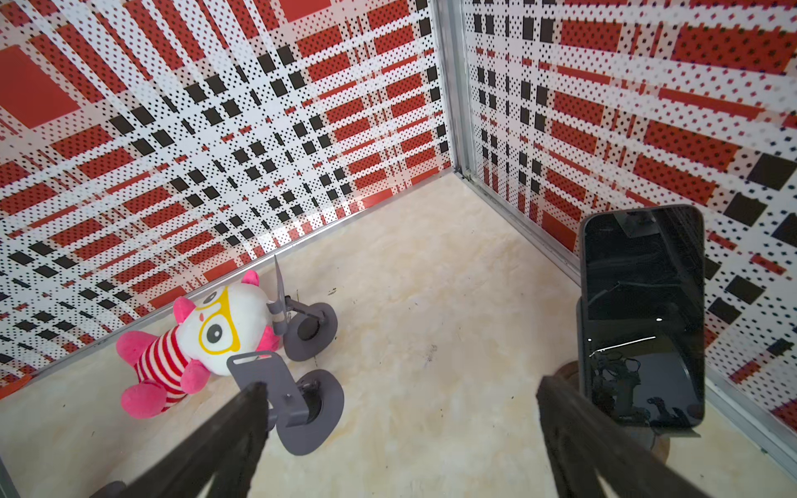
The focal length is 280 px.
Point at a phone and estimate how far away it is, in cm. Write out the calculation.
Position in the image: (643, 367)
Opposite edges: (641, 209), (641, 425)
Span in the image = 425 - 209 = 216 px
Real span ≈ 14.3 cm
Distance from the camera = focal length × real span / span in the image = 280 × 14.3 / 216 = 18.5 cm
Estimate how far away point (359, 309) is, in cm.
41.2
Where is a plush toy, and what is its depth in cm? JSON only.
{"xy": [225, 327], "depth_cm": 35.6}
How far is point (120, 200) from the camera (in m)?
0.450
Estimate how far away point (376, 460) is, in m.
0.284
